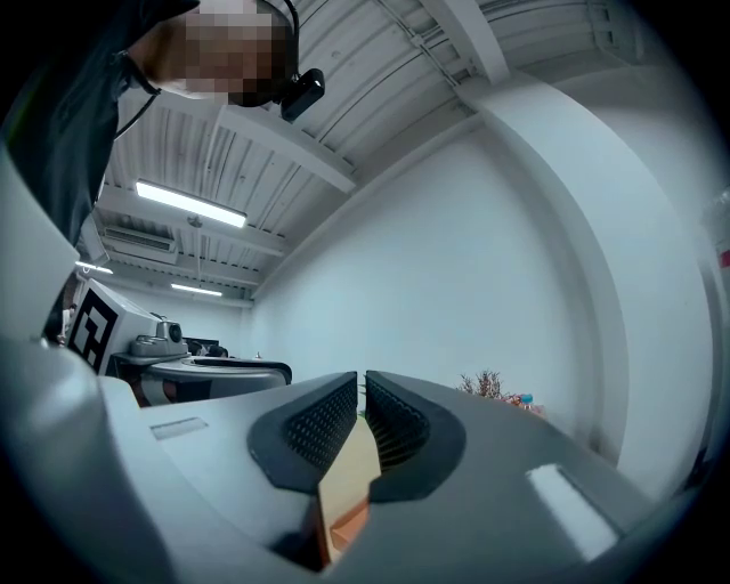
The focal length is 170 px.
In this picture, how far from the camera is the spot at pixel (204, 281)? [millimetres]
3665 mm
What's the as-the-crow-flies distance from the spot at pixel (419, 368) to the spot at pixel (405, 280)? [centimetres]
63.7 cm
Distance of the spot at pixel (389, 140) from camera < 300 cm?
yes
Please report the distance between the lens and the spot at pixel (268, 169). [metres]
1.607 m
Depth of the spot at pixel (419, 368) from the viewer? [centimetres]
106.8 cm
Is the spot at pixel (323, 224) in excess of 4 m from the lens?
no
